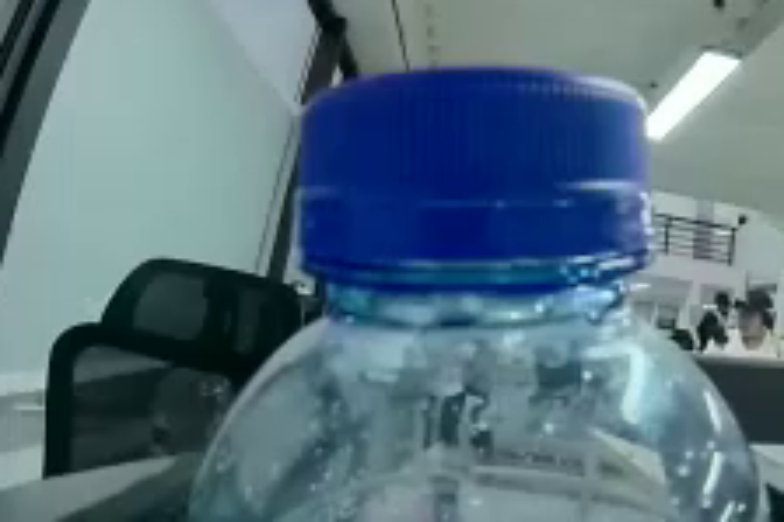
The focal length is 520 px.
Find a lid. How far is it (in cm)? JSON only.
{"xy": [418, 166], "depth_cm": 7.7}
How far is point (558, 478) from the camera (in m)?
0.070
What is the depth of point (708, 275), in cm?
387.8
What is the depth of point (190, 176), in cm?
167.4
